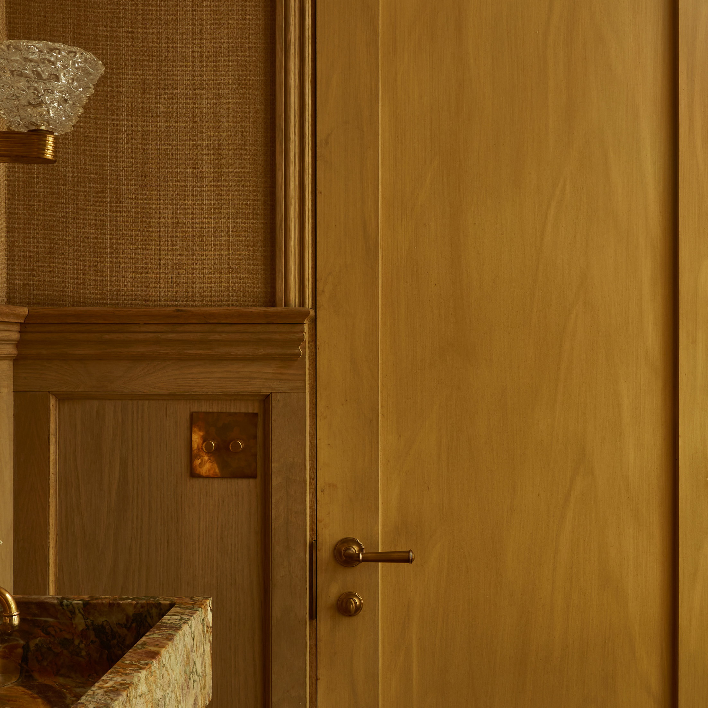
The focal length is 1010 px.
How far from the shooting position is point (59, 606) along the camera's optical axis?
1495 millimetres

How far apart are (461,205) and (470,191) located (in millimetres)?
32

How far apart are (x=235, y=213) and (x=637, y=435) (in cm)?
91

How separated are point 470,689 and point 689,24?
4.51 ft

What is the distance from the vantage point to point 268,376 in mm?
1991

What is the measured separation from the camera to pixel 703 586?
1939 mm

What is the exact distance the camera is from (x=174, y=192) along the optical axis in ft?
6.62

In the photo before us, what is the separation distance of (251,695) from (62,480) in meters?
0.56

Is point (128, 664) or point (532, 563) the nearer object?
point (128, 664)

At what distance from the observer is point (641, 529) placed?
6.42 ft

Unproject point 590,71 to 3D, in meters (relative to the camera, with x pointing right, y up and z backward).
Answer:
(0.47, 0.56, -1.95)

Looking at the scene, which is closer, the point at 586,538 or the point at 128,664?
the point at 128,664

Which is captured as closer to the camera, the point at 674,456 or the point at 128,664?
the point at 128,664

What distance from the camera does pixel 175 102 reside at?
201cm

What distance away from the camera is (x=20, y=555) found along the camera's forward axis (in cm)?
205

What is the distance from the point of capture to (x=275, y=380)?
199cm

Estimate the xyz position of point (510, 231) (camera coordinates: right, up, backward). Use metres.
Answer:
(0.31, 0.24, -1.97)

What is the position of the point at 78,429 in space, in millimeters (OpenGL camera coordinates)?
(-539, -146, -2044)

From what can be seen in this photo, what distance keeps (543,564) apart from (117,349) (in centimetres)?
93

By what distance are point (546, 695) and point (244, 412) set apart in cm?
81

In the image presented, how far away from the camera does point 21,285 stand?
6.76ft
